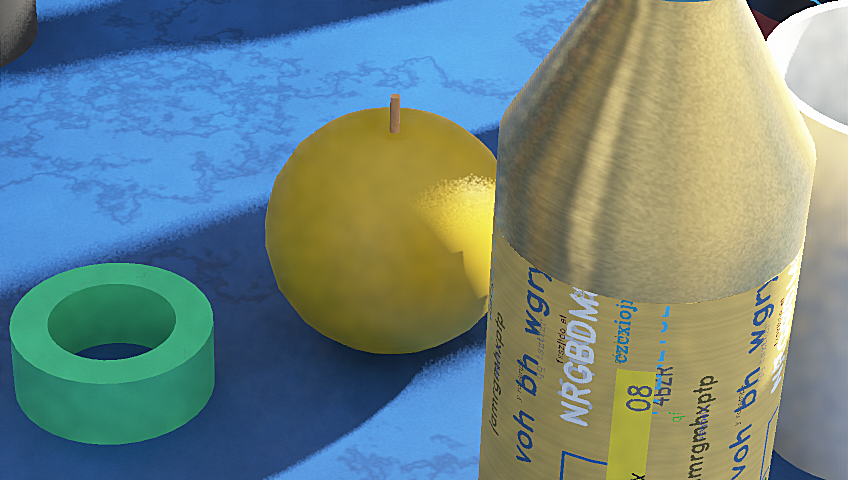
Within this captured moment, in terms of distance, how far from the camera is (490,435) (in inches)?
19.12

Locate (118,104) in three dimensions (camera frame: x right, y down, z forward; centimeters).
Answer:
(-9.3, -4.1, 69.0)

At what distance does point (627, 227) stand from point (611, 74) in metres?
0.029

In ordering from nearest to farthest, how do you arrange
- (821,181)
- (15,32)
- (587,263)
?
(587,263)
(821,181)
(15,32)

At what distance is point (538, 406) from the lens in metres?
0.464

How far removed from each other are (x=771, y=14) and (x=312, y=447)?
0.663 ft

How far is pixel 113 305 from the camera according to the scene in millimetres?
585

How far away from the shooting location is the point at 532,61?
2.359 feet

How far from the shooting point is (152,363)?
1.820 ft

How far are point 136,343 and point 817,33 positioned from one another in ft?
0.630

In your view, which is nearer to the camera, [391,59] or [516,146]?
[516,146]

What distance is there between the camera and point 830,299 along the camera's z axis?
20.53 inches

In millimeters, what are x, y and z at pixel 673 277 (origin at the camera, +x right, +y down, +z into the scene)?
(48, 7, 435)

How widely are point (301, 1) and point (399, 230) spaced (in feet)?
0.690

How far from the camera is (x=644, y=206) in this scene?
1.406ft

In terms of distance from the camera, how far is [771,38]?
20.69 inches

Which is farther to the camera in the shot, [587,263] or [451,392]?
[451,392]

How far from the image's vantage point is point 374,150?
56.3cm

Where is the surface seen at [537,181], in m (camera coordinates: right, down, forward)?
(0.022, -0.011, 0.438)

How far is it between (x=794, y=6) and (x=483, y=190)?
5.53 inches

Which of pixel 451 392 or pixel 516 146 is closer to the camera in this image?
pixel 516 146

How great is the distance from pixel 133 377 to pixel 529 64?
216mm

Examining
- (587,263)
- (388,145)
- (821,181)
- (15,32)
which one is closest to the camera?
(587,263)
